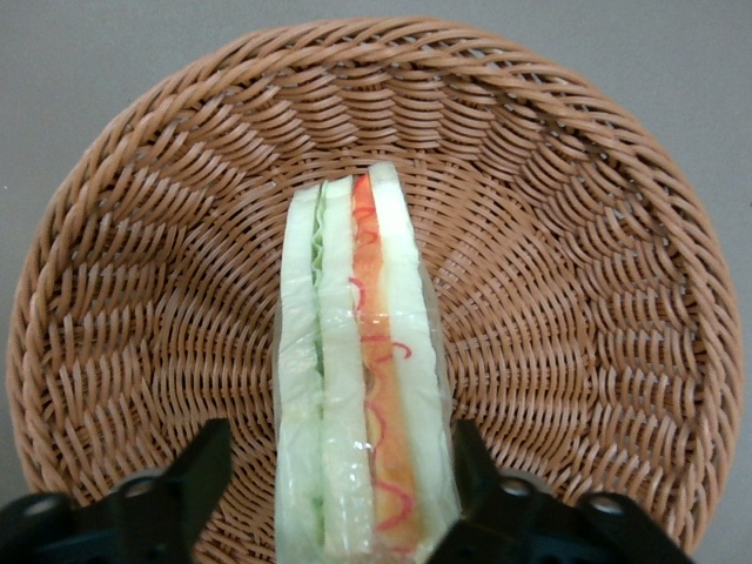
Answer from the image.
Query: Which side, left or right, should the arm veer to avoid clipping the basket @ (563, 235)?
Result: Left.
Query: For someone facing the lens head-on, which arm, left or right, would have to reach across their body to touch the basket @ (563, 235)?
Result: Right.
